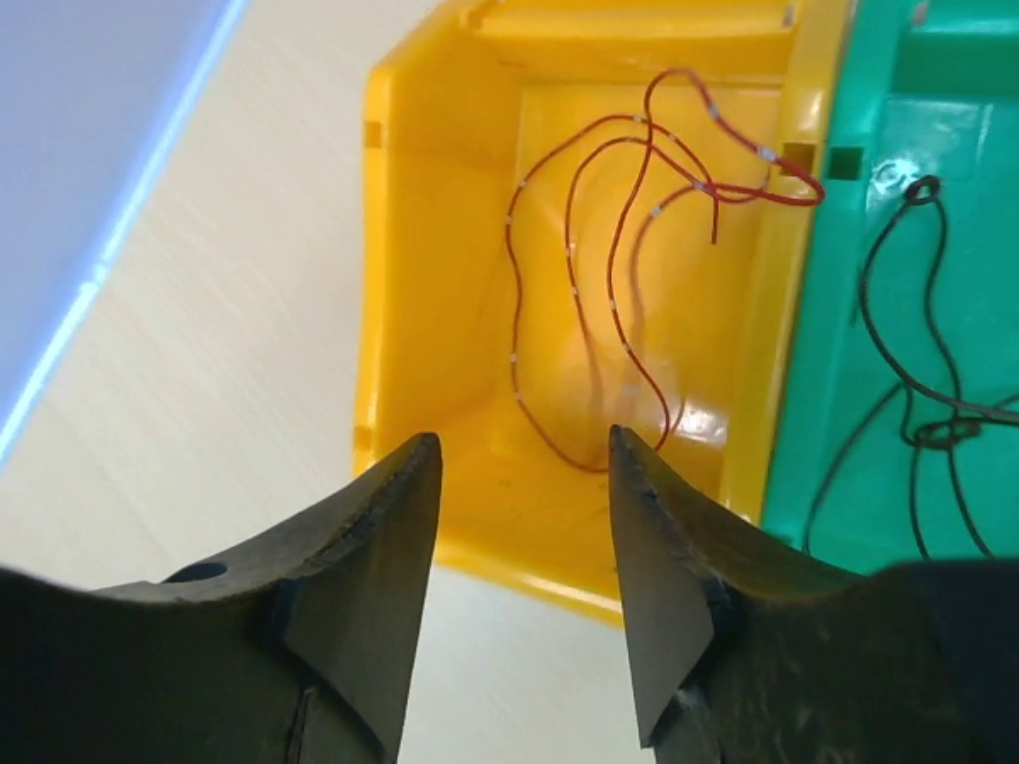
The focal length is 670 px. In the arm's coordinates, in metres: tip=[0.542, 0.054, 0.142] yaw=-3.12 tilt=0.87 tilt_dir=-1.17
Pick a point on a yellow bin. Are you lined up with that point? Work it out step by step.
Yellow bin: at (515, 63)
Where the gripper would land if lowered straight down: (651, 390)
Offset right in the picture ≈ -0.040 m
Offset up in the picture ≈ 0.115 m
Picture right, in the arm's axes = (cos(yaw), sin(yaw)) = (cos(-3.12), sin(-3.12)) = (-1.000, -0.022)
Picture up, in the arm's axes = (-sin(yaw), cos(yaw)) = (0.022, -1.000)
Move = offset right × picture right + offset up × picture up = -0.040 × (-1.000, -0.022) + 0.115 × (0.022, -1.000) = (0.043, -0.114) m
New position = tip + move = (0.542, 0.054) + (0.043, -0.114) = (0.585, -0.060) m
Distance to move = √(0.043² + (-0.114)²) = 0.122 m
Lined up (within 0.02 m)? 0.122 ≥ 0.02, so no
